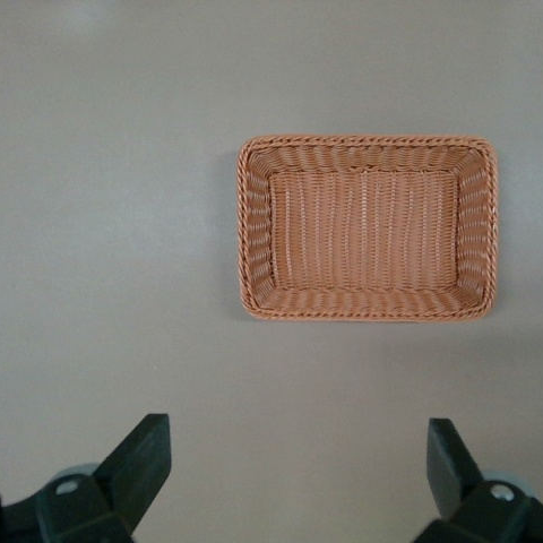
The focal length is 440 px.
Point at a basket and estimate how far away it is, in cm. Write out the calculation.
Location: (362, 226)
Opposite edges: (238, 227), (495, 228)
Size in the image = √((495 - 238)² + (228 - 227)²) = 257 px
True size ≈ 34.2 cm
Distance from the camera = focal length · true size / size in the image = 440 · 34.2 / 257 = 58.6 cm
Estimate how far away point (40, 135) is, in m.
0.645
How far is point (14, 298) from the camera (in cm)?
66.2
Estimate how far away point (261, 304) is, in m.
0.604
